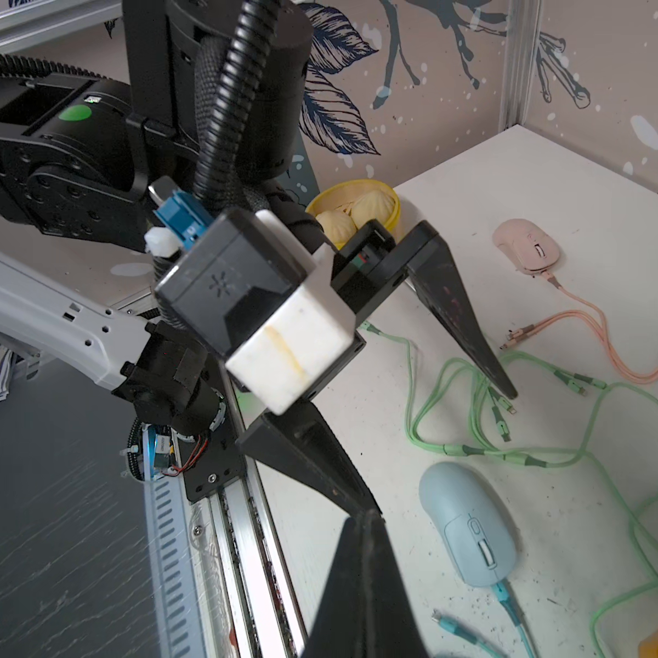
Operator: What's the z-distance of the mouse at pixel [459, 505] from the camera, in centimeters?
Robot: About 36.2 centimeters.
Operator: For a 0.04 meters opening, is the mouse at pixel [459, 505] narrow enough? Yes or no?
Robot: No.
